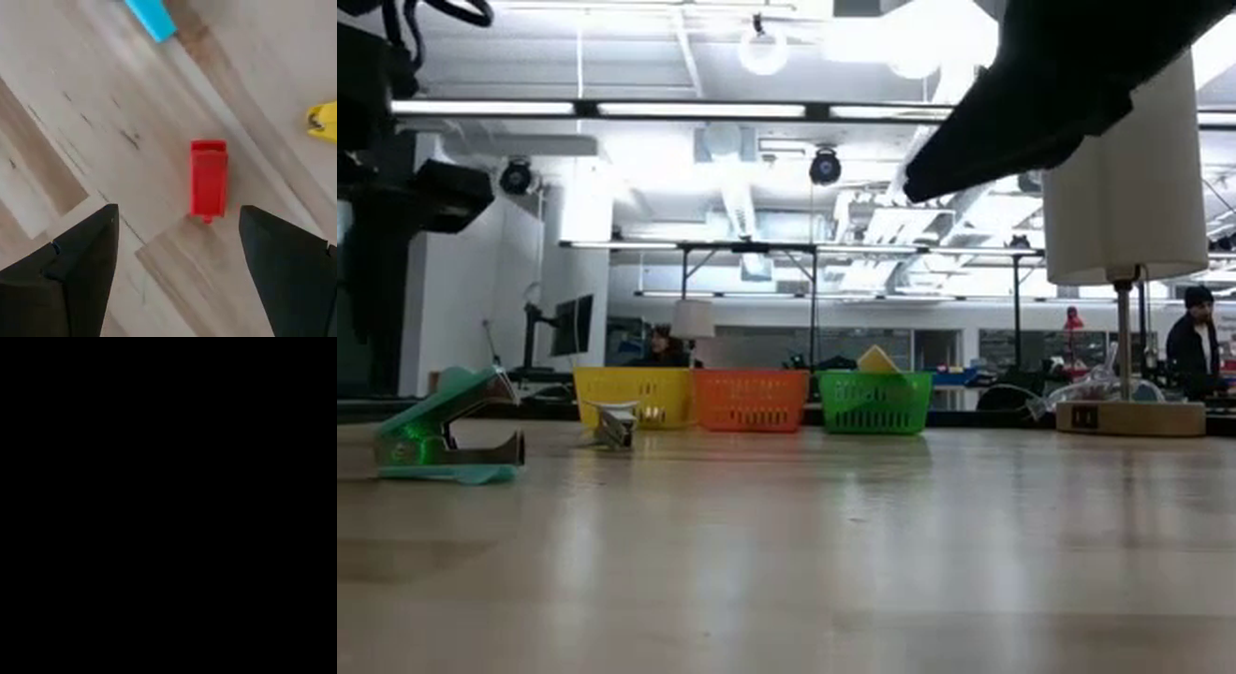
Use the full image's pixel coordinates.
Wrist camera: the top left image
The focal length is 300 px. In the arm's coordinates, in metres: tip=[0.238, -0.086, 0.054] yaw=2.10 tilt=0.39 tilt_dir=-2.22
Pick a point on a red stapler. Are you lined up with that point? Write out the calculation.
Red stapler: pixel (209, 178)
Where the gripper would land: (191, 211)
Gap right in the picture ≈ 0.008 m
Gap up in the picture ≈ 0.016 m
Picture right, in the arm's axes = (cos(yaw), sin(yaw)) = (cos(2.10), sin(2.10)) = (-0.505, 0.863)
Picture up, in the arm's axes = (-sin(yaw), cos(yaw)) = (-0.863, -0.505)
Move = gap right * picture right + gap up * picture up = 0.008 * (-0.505, 0.863) + 0.016 * (-0.863, -0.505) = (-0.018, -0.001) m
New position = tip + move = (0.238, -0.086) + (-0.018, -0.001) = (0.220, -0.087) m
Distance to move = sqrt((-0.018)^2 + (-0.001)^2) = 0.018 m
Lined up (within 0.02 m)? 0.018 < 0.02, so yes
